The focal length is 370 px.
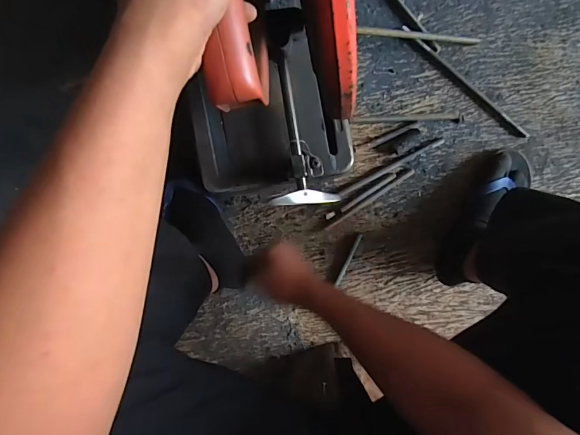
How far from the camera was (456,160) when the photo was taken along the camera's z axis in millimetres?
656

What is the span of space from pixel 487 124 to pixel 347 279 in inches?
15.04

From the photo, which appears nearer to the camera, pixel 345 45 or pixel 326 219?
pixel 345 45

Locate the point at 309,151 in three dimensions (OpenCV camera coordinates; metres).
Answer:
(0.032, -0.104, 0.585)

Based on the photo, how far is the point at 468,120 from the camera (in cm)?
64.7

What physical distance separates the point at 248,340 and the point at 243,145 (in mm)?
358

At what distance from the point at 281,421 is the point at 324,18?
38.5 centimetres

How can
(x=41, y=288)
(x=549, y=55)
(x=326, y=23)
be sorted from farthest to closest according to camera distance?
1. (x=549, y=55)
2. (x=326, y=23)
3. (x=41, y=288)

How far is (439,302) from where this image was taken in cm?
67.9

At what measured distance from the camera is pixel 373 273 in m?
0.682

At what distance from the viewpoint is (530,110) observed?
63.7cm

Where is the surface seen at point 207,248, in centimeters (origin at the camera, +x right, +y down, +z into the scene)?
(-13.8, 5.2, 65.0)

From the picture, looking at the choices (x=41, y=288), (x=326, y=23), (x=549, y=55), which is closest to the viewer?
(x=41, y=288)

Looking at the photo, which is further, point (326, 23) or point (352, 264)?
point (352, 264)

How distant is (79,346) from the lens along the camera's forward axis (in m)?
0.175

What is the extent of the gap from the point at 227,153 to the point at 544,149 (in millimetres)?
573

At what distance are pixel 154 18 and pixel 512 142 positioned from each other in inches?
25.85

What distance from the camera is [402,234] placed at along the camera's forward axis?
671 mm

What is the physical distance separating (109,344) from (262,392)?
255 mm

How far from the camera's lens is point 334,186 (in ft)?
2.213

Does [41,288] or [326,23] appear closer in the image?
[41,288]

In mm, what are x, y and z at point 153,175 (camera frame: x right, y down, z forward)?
(-72, -22, 205)

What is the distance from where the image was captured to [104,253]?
18.2 centimetres
